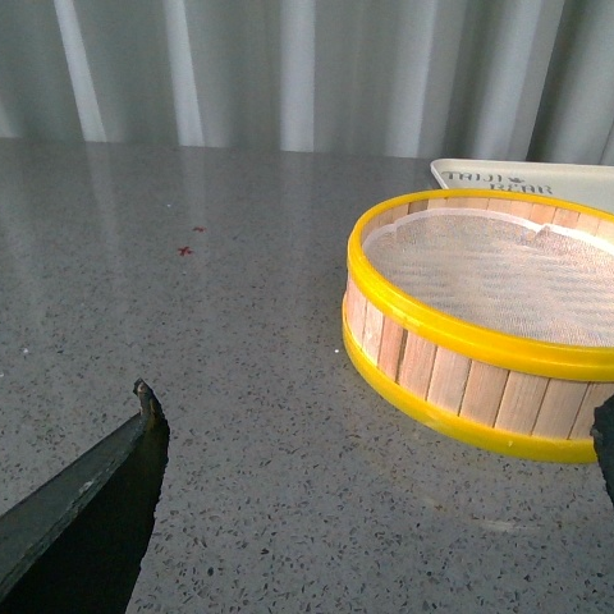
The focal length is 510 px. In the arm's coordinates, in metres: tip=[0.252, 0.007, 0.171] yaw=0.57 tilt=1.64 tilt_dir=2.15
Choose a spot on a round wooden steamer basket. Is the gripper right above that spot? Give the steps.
Round wooden steamer basket: pixel (505, 393)
Spot straight below the gripper: below the image
Gap right in the image ≈ 0.077 m
Gap up in the image ≈ 0.118 m
Image right, in the arm's axes = (cos(yaw), sin(yaw)) = (cos(0.57), sin(0.57)) = (0.842, 0.540)
Image up, in the arm's axes = (-sin(yaw), cos(yaw)) = (-0.540, 0.842)
Move = gap right × image right + gap up × image up = 0.077 × (0.842, 0.540) + 0.118 × (-0.540, 0.842) = (0.001, 0.141) m
Goal = tip + move = (0.252, 0.007) + (0.001, 0.141) = (0.253, 0.148) m
Length of the move = √(0.001² + 0.141²) = 0.141 m
Lined up (within 0.02 m)? 0.141 ≥ 0.02, so no
